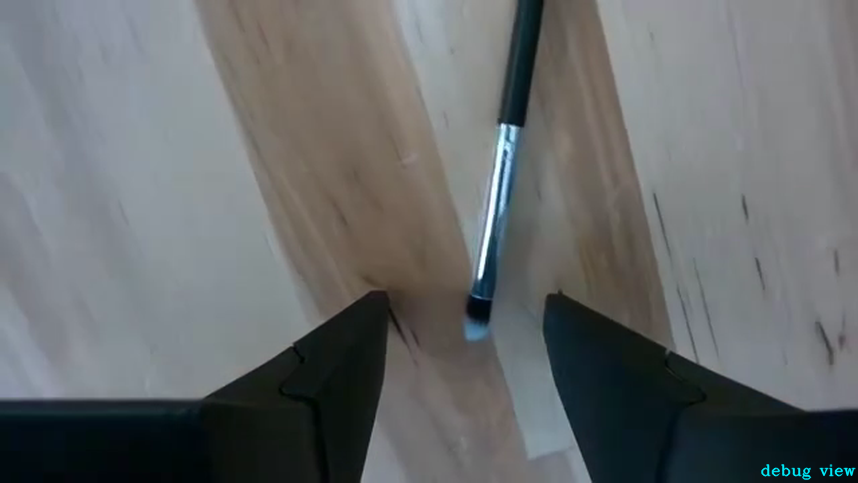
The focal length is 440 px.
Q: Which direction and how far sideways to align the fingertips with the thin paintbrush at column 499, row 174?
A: Centering the tool tip on the thin paintbrush at column 499, row 174 calls for a sideways translation of 0.6 cm right.
